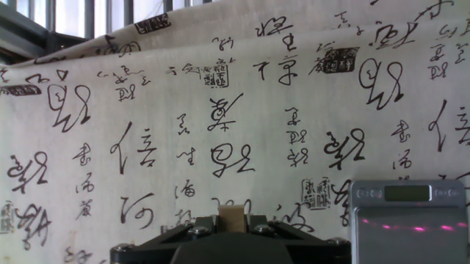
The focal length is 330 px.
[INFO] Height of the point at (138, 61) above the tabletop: 4 cm
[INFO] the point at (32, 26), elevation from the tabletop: 6 cm
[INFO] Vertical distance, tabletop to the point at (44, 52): 4 cm
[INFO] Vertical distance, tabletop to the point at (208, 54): 4 cm
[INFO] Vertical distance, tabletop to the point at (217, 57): 4 cm
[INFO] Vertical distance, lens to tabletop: 32 cm
